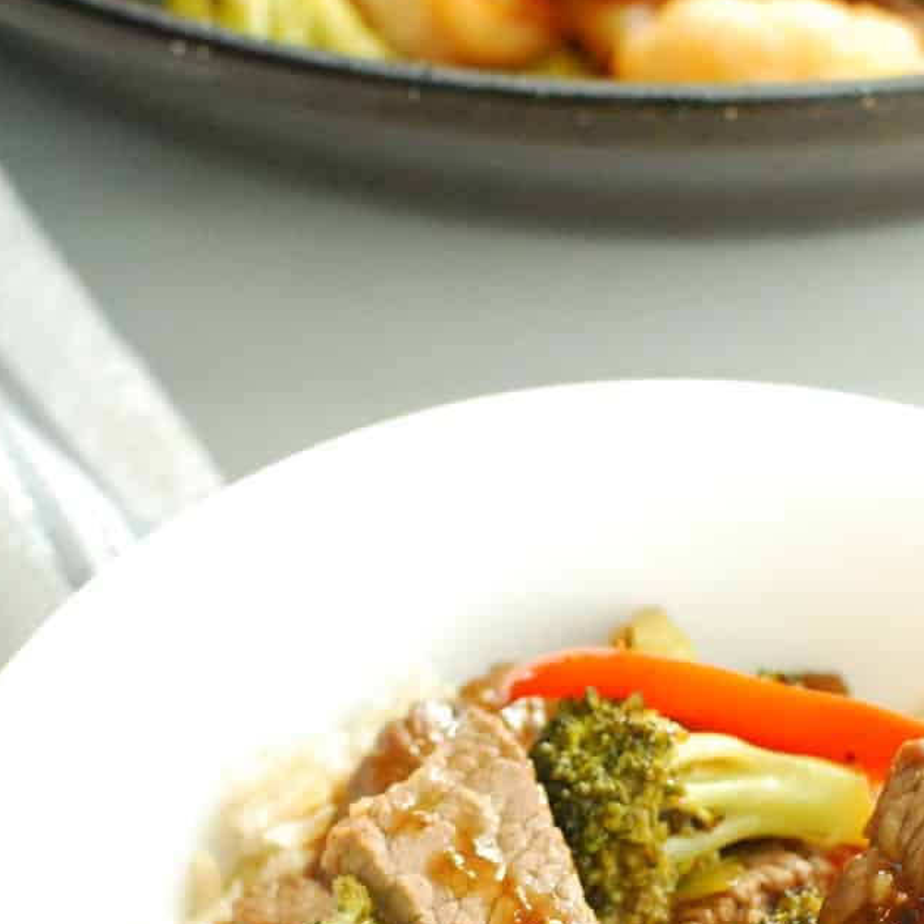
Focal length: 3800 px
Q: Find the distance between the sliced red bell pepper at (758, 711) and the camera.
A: 0.460 meters
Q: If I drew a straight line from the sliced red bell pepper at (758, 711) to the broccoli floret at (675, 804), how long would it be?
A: 0.026 meters
